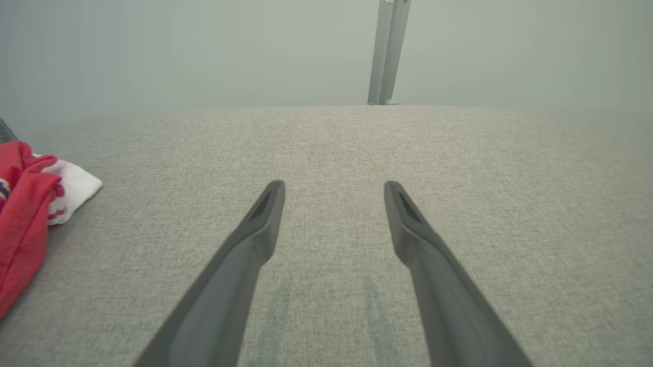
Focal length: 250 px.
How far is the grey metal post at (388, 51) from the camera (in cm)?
63.0
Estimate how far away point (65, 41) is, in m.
0.498
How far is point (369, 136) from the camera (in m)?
0.267
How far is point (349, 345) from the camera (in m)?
0.118
